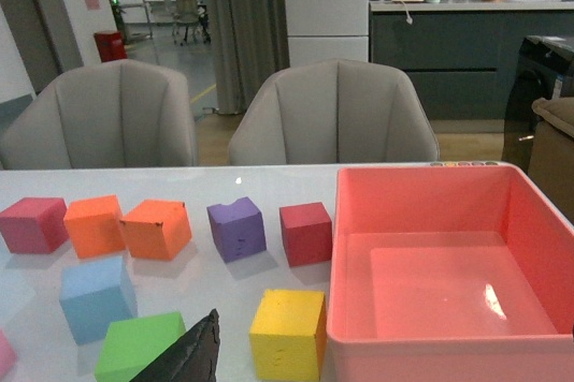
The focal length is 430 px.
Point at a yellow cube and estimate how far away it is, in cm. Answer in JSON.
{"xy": [288, 333], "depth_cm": 37.2}
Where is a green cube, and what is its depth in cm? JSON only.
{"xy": [138, 349], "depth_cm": 35.8}
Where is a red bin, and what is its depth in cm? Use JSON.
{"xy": [462, 377], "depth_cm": 32.8}
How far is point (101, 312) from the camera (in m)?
0.444
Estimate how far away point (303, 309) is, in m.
0.396
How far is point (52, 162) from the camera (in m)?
1.061
